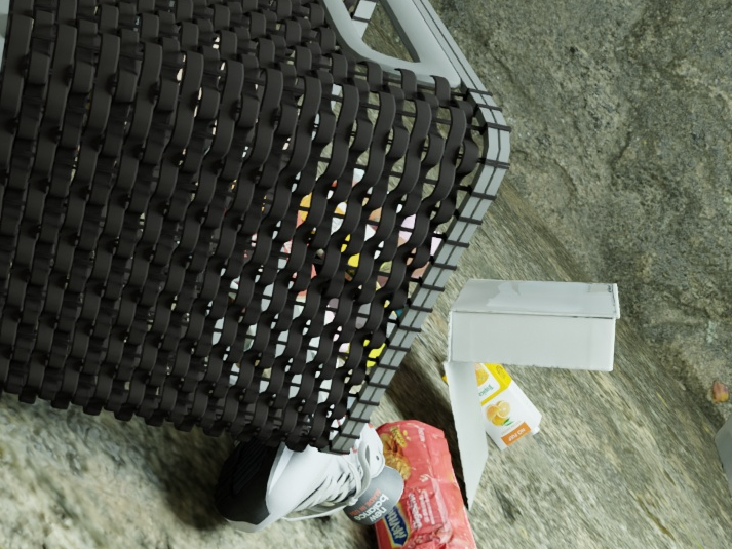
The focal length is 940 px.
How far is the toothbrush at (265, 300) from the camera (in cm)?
75.9
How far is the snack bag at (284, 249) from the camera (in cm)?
84.8
